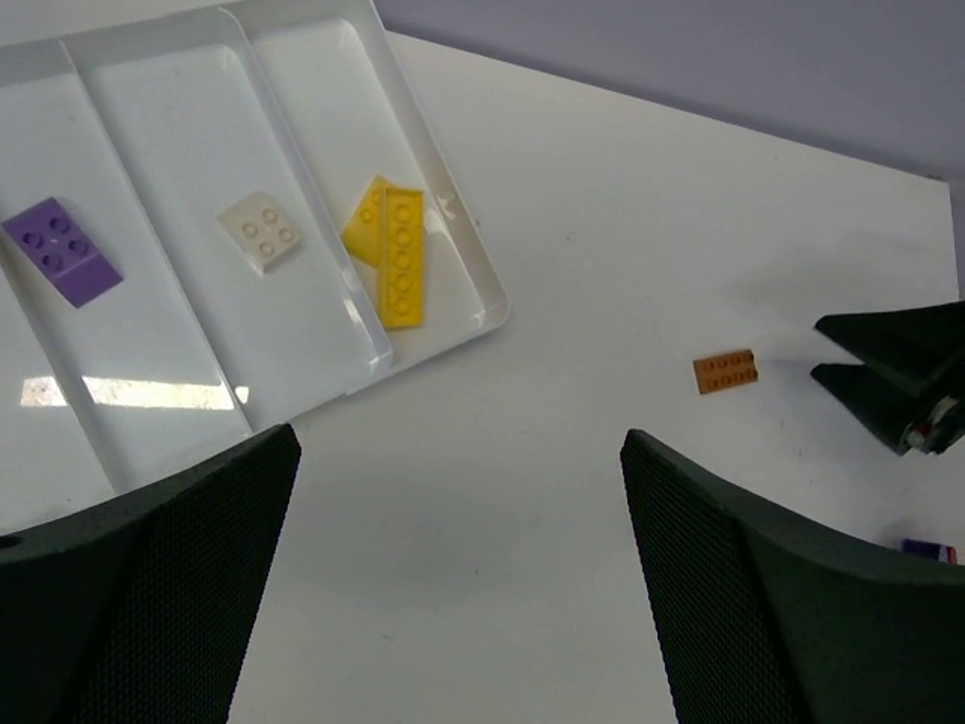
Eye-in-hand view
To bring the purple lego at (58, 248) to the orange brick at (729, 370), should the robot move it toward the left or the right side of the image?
right
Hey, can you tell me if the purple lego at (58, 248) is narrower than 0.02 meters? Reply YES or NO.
NO
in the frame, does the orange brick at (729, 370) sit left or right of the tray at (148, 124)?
right
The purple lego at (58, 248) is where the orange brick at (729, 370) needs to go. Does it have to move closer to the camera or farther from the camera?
closer
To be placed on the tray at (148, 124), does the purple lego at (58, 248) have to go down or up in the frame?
up
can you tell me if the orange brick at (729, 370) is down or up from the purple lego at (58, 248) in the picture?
down
